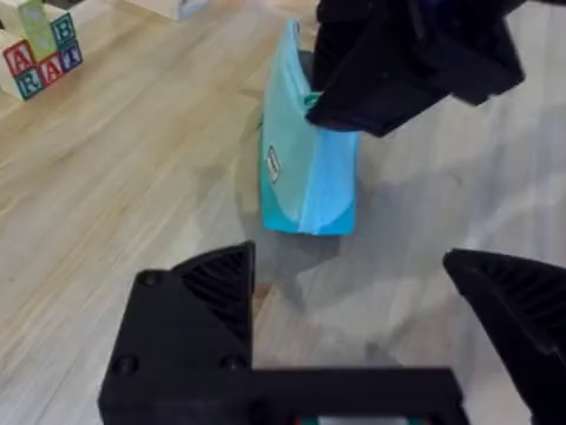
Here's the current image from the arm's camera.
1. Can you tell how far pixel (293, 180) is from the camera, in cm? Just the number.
32.2
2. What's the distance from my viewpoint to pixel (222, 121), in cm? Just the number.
45.5
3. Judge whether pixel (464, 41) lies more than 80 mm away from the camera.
yes
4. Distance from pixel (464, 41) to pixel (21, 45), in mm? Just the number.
410
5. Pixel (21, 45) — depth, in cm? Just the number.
40.9
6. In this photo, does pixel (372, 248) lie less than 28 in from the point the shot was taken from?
yes
